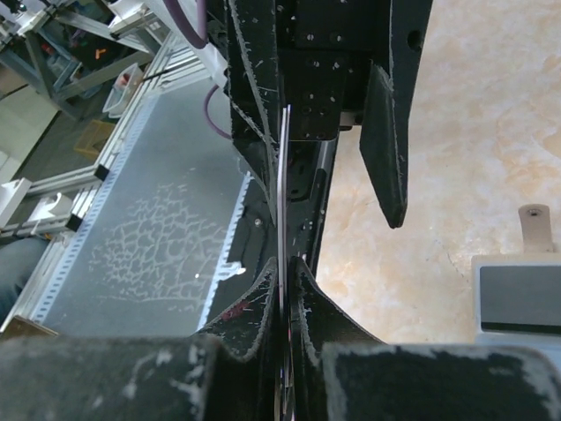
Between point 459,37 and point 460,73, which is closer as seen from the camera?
point 460,73

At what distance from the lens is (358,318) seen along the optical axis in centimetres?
36.5

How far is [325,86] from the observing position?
0.654 feet

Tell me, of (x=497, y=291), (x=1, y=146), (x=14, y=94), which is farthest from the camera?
(x=14, y=94)

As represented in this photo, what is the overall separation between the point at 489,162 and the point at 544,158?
4.8 centimetres

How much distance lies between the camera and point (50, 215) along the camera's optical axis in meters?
0.790

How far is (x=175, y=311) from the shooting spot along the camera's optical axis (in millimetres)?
490

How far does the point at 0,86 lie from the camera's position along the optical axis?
4.820 meters

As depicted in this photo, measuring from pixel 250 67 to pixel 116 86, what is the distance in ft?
9.426

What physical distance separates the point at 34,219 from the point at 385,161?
0.865 metres

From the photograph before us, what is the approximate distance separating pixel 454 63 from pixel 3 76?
5.807 m

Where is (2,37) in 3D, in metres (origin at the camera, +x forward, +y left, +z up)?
(2.853, 2.021, 1.258)

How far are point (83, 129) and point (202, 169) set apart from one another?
3477mm

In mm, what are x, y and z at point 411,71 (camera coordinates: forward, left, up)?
(162, -57, 60)

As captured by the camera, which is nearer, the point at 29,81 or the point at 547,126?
the point at 547,126

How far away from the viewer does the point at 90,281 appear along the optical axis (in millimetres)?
626

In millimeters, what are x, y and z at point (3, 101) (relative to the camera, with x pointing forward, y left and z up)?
(4502, 3175, 1247)

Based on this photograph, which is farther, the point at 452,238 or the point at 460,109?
the point at 460,109

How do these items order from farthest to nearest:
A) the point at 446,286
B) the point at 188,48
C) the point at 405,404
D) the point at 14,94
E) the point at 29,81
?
the point at 14,94, the point at 29,81, the point at 188,48, the point at 446,286, the point at 405,404

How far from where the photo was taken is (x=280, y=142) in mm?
149

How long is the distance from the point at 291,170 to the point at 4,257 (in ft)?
2.174

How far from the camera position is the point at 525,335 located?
279 millimetres

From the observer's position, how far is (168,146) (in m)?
0.741
